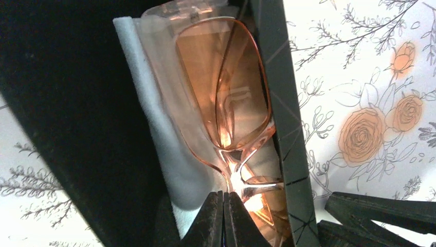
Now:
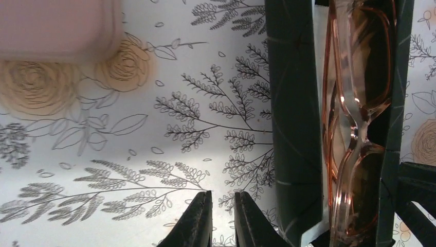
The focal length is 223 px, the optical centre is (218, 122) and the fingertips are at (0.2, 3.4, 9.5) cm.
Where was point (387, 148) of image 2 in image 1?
[287, 183]
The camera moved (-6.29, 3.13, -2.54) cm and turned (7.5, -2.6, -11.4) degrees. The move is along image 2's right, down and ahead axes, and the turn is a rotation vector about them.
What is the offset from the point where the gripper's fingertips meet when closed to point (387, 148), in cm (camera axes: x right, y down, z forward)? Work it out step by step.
Same point in image 1: (287, 183)
Lens distortion: small
Corrected for the turn = (287, 183) rotated by (-7.5, 2.6, 11.4) degrees = (285, 231)
Parallax in x = 285 - 387 = -102 px
Pixels from centre = 285 - 218 = 67 px
Depth = (focal length * move right - pixels from centre * move ahead) / parallax = (223 * (-6.29) - 67 * (-2.54)) / (-102) = (-1402.67 - (-170.18)) / (-102) = -1232.49 / (-102) = 12.1 cm
Right of the camera = (x - centre x) * depth / focal length = (387 - 218) * 12.1 / 223 = 9.2 cm
Down from the camera = (y - centre y) * depth / focal length = (148 - 122) * 12.1 / 223 = 1.4 cm
Offset = (right, down, depth) - fingertips = (9.2, 1.4, 12.1) - (0.2, 3.4, 9.5) = (9.0, -2.0, 2.6) cm
Between the fingers? no
